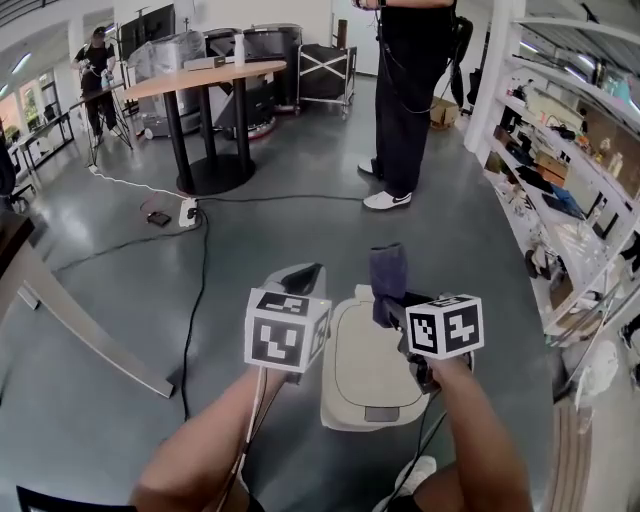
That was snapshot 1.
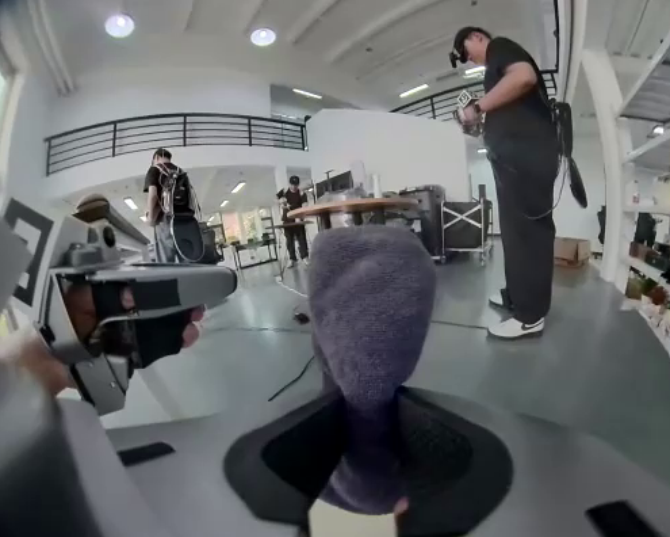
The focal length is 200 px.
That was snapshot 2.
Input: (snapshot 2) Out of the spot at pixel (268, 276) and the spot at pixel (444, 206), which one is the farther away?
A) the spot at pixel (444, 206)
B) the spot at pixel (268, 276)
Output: B) the spot at pixel (268, 276)
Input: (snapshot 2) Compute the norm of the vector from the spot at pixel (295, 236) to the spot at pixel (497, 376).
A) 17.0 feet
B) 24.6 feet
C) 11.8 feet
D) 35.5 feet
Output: C) 11.8 feet
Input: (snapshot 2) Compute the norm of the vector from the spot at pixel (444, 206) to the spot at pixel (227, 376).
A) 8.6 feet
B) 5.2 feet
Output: A) 8.6 feet
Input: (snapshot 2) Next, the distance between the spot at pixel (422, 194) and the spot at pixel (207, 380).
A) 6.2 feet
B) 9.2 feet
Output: B) 9.2 feet
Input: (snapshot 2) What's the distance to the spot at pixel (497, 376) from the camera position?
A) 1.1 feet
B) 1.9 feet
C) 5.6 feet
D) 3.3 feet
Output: B) 1.9 feet
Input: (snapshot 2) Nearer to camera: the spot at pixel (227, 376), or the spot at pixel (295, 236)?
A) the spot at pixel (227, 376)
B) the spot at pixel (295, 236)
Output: A) the spot at pixel (227, 376)
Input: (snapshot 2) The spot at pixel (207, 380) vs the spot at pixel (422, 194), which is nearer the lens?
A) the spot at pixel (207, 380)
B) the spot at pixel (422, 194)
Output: A) the spot at pixel (207, 380)
